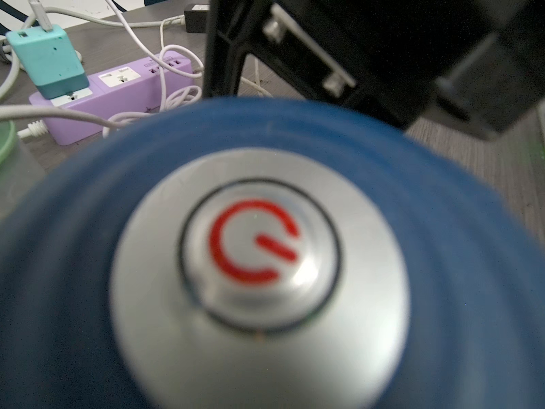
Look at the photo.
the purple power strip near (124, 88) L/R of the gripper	left
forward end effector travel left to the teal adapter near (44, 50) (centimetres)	16
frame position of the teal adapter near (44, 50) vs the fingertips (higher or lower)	higher
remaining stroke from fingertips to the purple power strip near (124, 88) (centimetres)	19
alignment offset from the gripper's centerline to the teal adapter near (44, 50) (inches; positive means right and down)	-6, -4
